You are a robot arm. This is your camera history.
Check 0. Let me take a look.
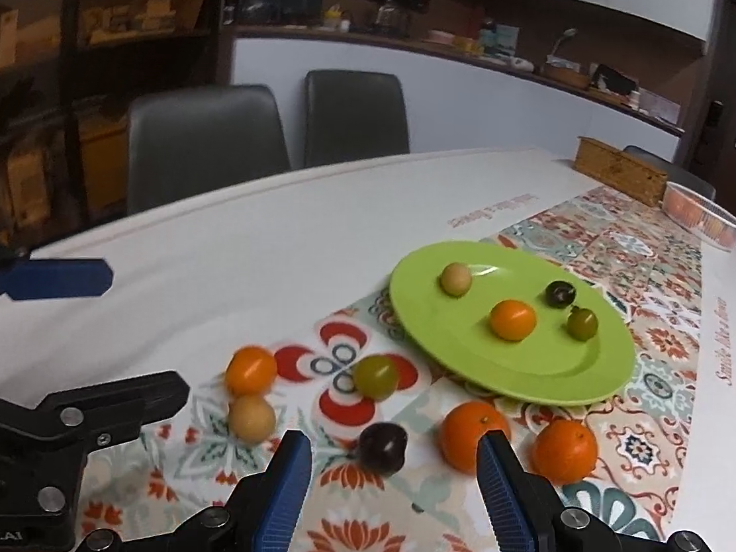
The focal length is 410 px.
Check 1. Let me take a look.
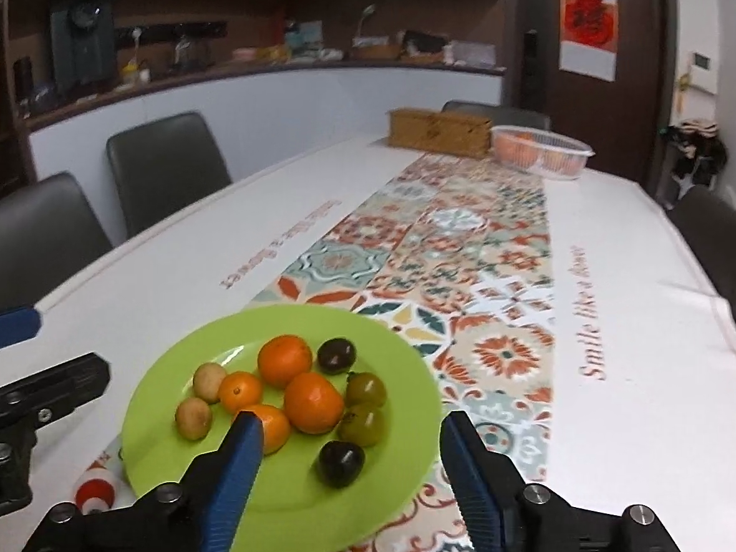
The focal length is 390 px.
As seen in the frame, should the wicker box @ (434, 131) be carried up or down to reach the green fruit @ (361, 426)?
Down
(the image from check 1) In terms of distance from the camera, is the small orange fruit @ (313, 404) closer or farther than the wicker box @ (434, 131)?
Closer
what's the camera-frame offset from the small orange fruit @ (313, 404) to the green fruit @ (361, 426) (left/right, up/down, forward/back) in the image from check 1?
3 cm right; 1 cm down; 0 cm back
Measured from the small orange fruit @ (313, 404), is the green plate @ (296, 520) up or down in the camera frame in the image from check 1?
Down
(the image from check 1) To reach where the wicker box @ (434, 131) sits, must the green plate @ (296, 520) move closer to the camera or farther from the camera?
Farther
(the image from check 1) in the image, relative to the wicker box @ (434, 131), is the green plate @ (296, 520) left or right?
Left
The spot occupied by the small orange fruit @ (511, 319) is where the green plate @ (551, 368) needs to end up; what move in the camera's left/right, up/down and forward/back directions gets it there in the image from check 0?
3 cm left; 4 cm up; 1 cm forward
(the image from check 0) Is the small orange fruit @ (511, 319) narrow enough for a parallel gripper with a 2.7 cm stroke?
No
